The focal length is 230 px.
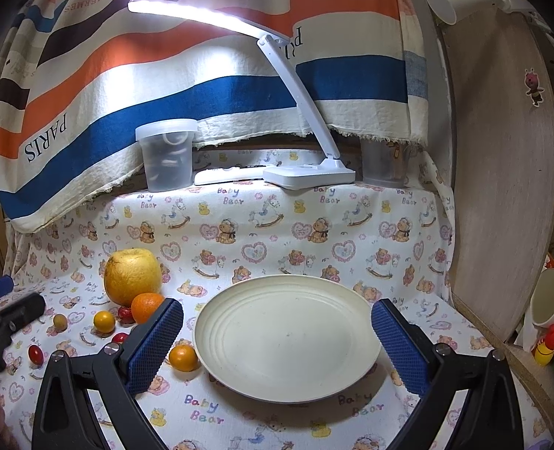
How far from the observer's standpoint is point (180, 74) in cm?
31.1

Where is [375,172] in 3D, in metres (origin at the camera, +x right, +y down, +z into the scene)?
(0.157, -0.084, 0.333)

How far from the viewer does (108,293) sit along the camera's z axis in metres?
0.230

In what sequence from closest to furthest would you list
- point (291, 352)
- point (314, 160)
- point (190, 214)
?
1. point (291, 352)
2. point (190, 214)
3. point (314, 160)

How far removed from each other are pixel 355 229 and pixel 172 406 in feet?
1.035

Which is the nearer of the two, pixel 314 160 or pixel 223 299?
pixel 223 299

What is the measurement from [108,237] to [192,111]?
0.262 m

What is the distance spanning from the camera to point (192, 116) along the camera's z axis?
1.120 ft

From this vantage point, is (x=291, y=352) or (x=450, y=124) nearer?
(x=291, y=352)

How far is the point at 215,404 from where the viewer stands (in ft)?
0.468

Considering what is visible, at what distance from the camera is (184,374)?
0.170 metres

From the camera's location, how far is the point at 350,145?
0.359 metres

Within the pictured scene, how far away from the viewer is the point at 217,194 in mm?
305

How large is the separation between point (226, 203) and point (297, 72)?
0.223m

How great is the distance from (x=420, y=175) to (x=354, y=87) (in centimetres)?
21.4

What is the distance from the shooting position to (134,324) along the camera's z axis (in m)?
0.229

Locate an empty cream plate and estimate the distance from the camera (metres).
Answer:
(288,333), 0.228 metres

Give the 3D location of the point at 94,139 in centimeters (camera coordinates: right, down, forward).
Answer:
(-27.5, -13.3, 24.3)
